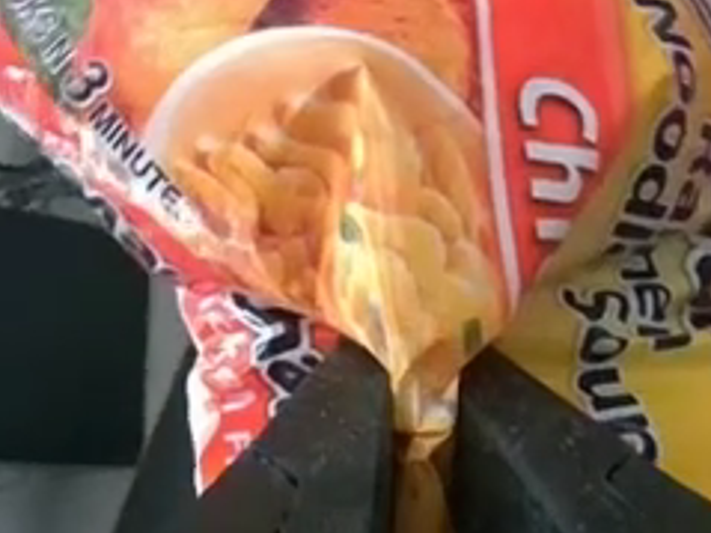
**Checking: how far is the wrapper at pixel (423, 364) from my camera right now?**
It's roughly 3.5 inches from the lens.

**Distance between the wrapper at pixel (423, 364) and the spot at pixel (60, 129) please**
I'd say 1.8 inches.

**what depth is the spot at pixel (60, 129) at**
4.0 inches.

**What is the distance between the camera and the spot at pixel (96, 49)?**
Estimated at 4.0 inches.

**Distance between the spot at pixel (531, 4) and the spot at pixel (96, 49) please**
Looks like 1.8 inches.

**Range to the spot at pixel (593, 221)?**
Around 4.0 inches.

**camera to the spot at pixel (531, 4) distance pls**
Looks like 4.0 inches.

